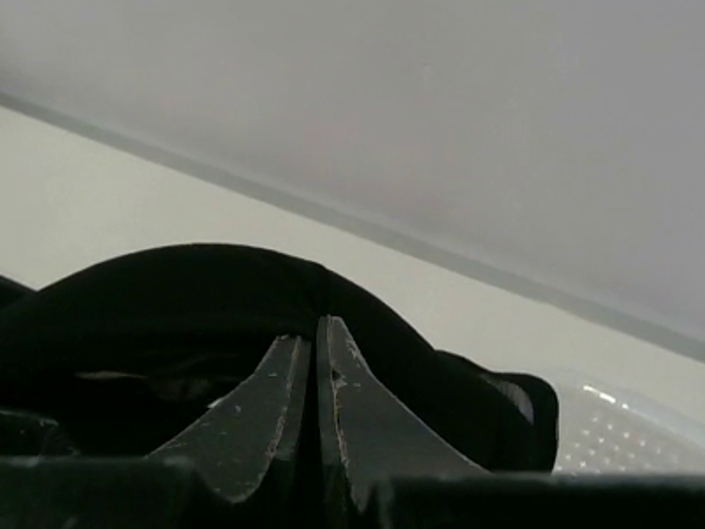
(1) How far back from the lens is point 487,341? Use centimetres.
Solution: 59.2 cm.
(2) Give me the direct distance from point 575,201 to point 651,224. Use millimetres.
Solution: 62 mm.
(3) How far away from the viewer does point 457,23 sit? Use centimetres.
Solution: 49.2 cm.
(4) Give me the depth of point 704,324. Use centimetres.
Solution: 62.7 cm.
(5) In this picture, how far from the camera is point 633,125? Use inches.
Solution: 19.9 in.
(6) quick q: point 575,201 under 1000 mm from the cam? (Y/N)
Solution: Y.
